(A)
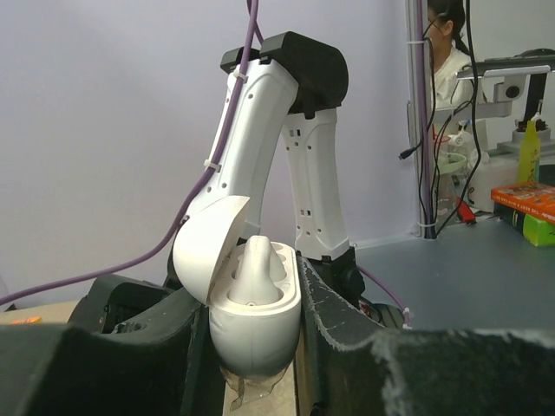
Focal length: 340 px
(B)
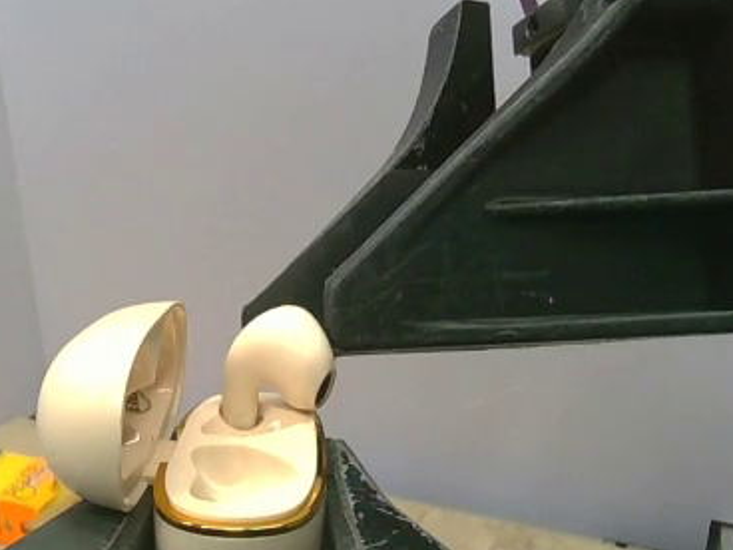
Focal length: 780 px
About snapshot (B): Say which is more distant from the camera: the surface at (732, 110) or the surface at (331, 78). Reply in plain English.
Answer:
The surface at (331, 78) is deeper.
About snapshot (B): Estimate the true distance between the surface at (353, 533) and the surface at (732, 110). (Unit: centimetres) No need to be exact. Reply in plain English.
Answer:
Somewhere around 11 centimetres.
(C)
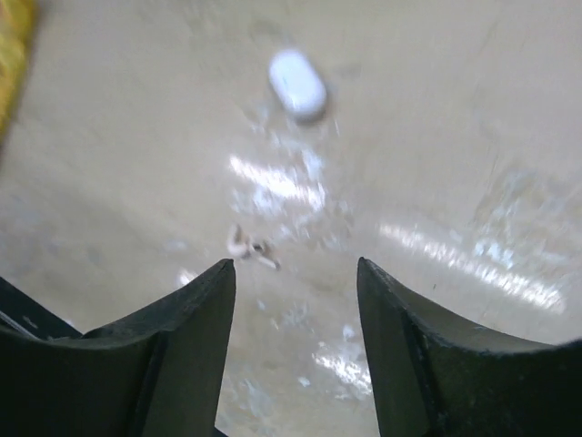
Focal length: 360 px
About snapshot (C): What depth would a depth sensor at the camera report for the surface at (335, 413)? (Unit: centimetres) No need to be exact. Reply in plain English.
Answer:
Maybe 28 centimetres.
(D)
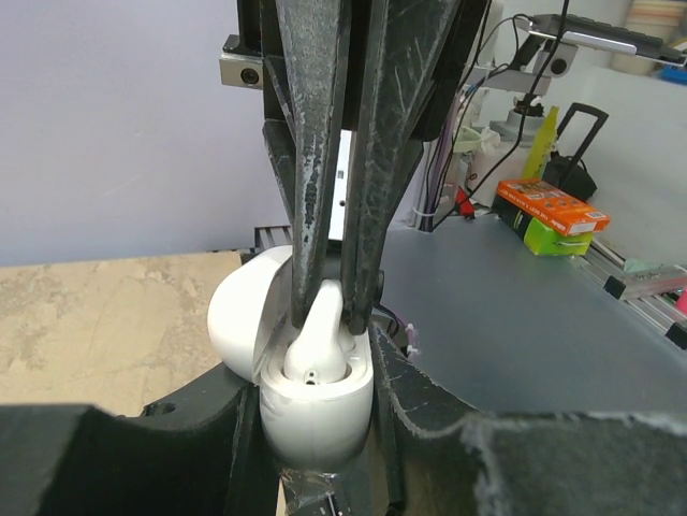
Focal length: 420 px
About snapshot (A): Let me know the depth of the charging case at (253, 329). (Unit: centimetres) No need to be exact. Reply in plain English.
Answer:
Depth: 8 centimetres.
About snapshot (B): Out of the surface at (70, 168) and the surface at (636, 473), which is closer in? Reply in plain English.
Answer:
Closer: the surface at (636, 473)
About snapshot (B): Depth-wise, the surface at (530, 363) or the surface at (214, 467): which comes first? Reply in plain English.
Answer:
Should be the surface at (214, 467).
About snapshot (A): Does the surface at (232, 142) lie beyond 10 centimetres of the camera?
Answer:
Yes.
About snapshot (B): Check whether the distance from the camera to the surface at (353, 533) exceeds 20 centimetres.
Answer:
No.
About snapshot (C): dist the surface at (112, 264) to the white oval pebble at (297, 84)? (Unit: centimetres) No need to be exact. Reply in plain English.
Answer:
Close to 25 centimetres.
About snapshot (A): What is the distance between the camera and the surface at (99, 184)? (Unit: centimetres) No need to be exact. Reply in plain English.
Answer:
It's 76 centimetres away.
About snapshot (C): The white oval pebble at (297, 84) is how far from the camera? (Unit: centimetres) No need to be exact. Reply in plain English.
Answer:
It's about 31 centimetres away.
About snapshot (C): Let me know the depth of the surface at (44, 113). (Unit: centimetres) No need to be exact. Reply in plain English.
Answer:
The camera is 41 centimetres from the surface at (44, 113).
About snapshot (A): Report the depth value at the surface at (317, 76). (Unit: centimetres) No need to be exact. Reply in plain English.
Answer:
The depth is 37 centimetres.
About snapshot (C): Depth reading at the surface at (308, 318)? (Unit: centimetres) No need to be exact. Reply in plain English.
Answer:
The depth is 29 centimetres.
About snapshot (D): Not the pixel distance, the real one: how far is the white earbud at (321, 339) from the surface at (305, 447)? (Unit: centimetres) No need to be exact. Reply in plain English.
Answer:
Best guess: 2 centimetres.
